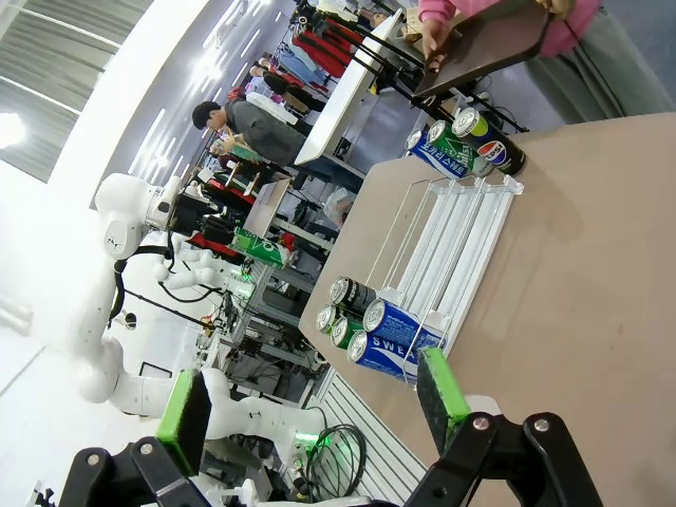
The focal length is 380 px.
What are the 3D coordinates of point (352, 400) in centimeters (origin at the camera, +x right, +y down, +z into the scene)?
(3.8, 38.6, 103.1)

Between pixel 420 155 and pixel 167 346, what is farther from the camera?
pixel 167 346

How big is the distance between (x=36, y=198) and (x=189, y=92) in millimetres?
2632

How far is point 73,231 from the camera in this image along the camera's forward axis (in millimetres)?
3730

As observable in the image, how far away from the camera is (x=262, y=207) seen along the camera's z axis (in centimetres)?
288.4

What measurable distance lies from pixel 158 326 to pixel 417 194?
306.7 centimetres

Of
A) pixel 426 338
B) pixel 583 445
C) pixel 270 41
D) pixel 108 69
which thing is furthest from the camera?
pixel 270 41

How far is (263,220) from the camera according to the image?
265.2 centimetres

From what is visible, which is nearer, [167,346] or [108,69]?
[167,346]

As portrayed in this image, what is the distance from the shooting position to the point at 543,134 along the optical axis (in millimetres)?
584

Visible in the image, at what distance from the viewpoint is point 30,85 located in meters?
3.365

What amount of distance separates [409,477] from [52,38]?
5854mm

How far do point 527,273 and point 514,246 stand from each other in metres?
0.059

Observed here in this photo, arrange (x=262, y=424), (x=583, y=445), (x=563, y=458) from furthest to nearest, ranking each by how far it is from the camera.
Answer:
1. (x=262, y=424)
2. (x=583, y=445)
3. (x=563, y=458)

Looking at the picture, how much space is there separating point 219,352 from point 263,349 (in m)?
0.445

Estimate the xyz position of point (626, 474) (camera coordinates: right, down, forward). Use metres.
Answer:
(0.292, 0.214, 0.264)

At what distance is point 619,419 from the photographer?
0.998ft

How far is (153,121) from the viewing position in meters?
4.521

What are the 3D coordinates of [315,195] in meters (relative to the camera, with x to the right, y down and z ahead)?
(-0.252, -0.718, 4.067)

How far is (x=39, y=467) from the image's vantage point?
2099 millimetres

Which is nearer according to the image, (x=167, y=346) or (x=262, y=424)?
(x=262, y=424)

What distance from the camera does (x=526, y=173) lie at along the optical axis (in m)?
0.590

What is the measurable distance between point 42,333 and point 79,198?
5.524ft
